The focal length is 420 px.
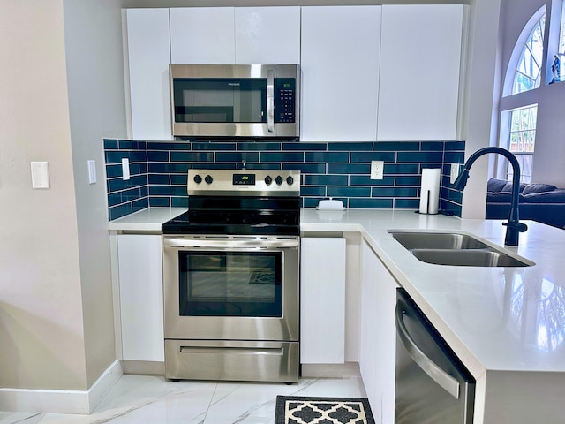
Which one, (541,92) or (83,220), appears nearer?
(83,220)

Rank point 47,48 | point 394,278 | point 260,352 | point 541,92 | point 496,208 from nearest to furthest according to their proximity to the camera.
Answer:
point 394,278 → point 47,48 → point 260,352 → point 496,208 → point 541,92

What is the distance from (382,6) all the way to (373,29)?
0.41 ft

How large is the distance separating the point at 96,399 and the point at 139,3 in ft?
7.20

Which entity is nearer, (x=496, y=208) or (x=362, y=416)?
(x=362, y=416)

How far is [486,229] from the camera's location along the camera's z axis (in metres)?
1.99

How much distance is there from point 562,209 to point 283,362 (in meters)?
3.09

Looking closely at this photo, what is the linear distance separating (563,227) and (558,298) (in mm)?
3456

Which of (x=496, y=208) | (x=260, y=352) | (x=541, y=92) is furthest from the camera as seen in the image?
(x=541, y=92)

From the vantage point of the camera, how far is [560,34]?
20.3 feet

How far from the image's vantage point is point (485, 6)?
2.17 m

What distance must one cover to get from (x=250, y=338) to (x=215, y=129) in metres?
1.14

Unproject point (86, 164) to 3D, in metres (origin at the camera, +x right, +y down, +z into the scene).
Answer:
(-0.93, -0.22, 2.01)

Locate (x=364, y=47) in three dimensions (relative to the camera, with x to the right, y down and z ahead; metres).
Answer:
(0.44, -0.89, 2.29)

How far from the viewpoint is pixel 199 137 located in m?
2.38

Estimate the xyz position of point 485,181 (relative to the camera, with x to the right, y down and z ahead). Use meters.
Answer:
(1.11, -0.17, 2.31)

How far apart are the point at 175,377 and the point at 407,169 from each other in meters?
1.85

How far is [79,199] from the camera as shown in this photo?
196cm

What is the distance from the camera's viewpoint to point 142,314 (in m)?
2.31

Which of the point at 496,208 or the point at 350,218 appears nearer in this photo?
the point at 350,218

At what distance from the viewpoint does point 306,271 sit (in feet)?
7.32

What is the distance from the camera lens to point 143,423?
1.97 metres

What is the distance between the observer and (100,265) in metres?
2.17
